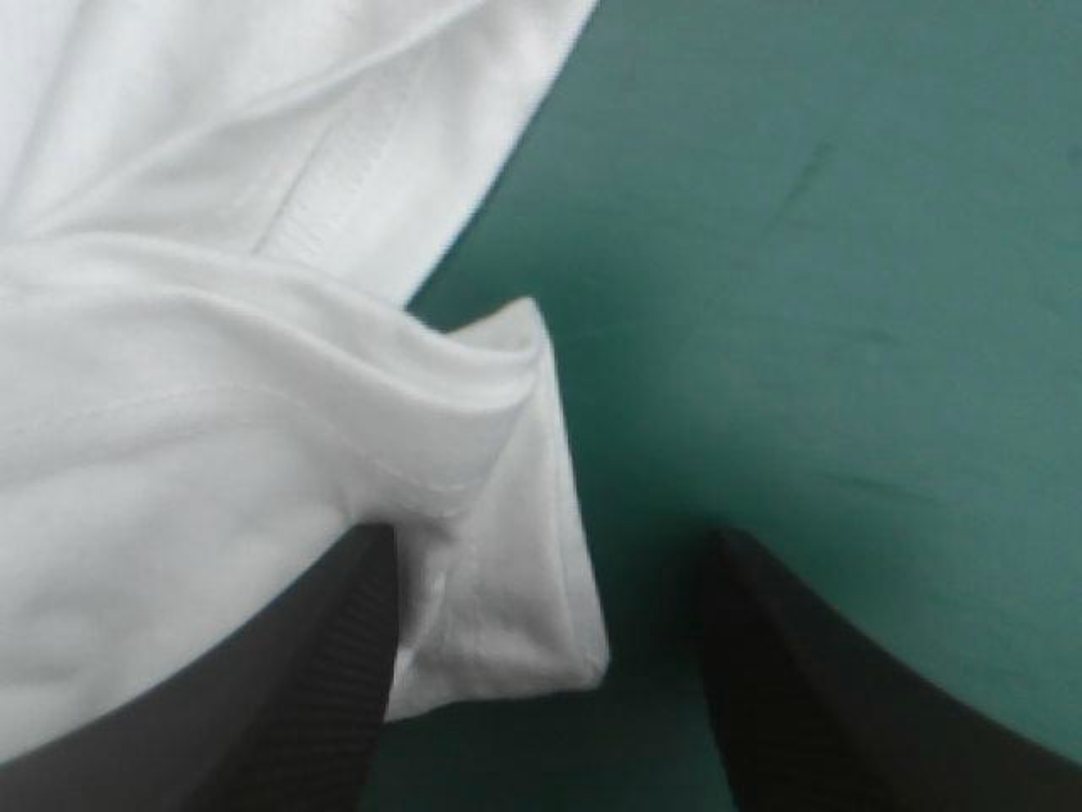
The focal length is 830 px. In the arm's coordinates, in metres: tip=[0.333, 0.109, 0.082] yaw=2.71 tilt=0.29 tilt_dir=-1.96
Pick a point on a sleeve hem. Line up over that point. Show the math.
Sleeve hem: at (508, 489)
Where the gripper would land: (548, 586)
Error right in the picture ≈ -0.006 m
Error up in the picture ≈ 0.014 m
Picture right, in the arm's axes = (cos(yaw), sin(yaw)) = (cos(2.71), sin(2.71)) = (-0.908, 0.418)
Picture up, in the arm's axes = (-sin(yaw), cos(yaw)) = (-0.418, -0.908)
Move = error right × picture right + error up × picture up = -0.006 × (-0.908, 0.418) + 0.014 × (-0.418, -0.908) = (0.000, -0.015) m
New position = tip + move = (0.333, 0.109) + (0.000, -0.015) = (0.333, 0.094) m
Length of the move = √(0.000² + (-0.015)²) = 0.015 m
Lined up to begin with (within 0.02 m)? 0.015 < 0.02, so yes
